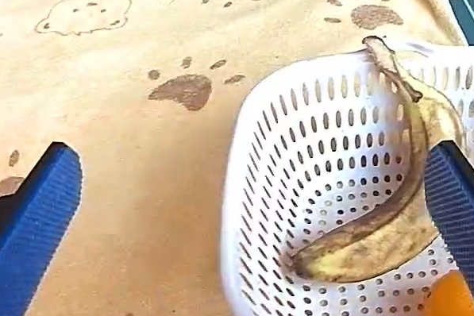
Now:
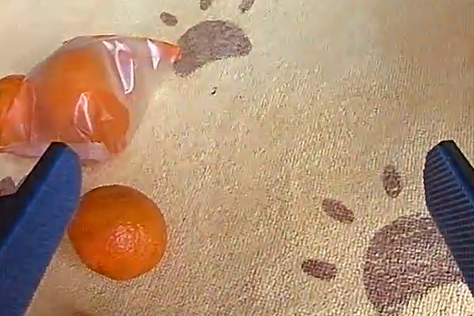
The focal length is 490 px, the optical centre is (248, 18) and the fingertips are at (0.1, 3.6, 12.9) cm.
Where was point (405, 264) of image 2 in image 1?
out of view
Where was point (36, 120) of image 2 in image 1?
out of view
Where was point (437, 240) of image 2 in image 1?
out of view
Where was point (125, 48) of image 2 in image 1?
out of view
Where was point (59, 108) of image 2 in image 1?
out of view
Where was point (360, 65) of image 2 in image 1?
[121, 226]
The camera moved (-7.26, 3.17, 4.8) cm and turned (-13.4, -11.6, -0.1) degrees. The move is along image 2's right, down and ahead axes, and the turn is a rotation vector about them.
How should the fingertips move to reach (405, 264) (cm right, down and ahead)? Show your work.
In image 1: out of view, so can't triangulate
Depth ≈ 15.9 cm
Right of the camera ≈ 5.9 cm
Down from the camera ≈ 9.2 cm
Offset = (right, down, depth) - fingertips = (5.9, 9.2, 15.9) - (0.1, 3.6, 12.9) = (5.8, 5.6, 3.0) cm
Between the fingers? no
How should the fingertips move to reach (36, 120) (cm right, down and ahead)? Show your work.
In image 1: out of view, so can't triangulate
Depth ≈ 20.3 cm
Right of the camera ≈ -9.6 cm
Down from the camera ≈ 4.6 cm
Offset = (right, down, depth) - fingertips = (-9.6, 4.6, 20.3) - (0.1, 3.6, 12.9) = (-9.7, 1.0, 7.4) cm
Between the fingers? no
